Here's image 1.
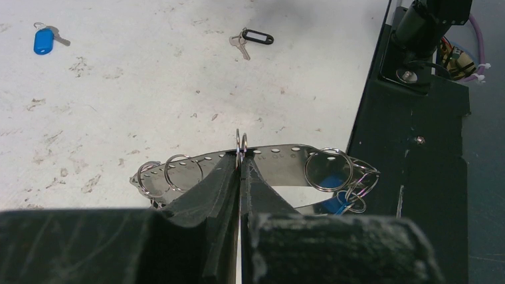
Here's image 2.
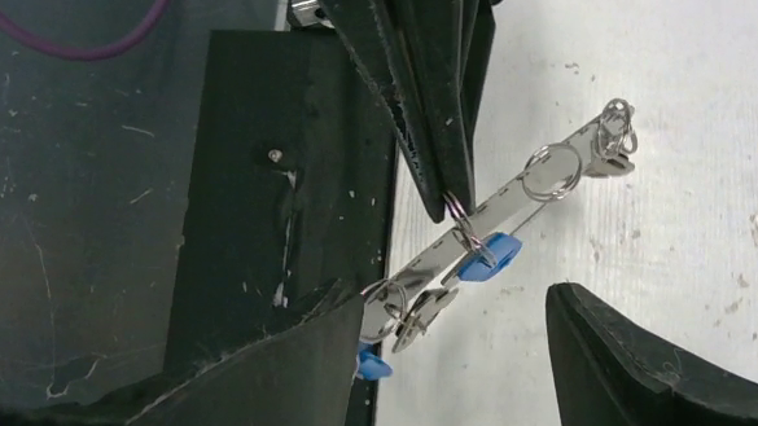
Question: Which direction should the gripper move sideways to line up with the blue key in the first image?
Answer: left

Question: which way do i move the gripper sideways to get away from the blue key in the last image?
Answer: left

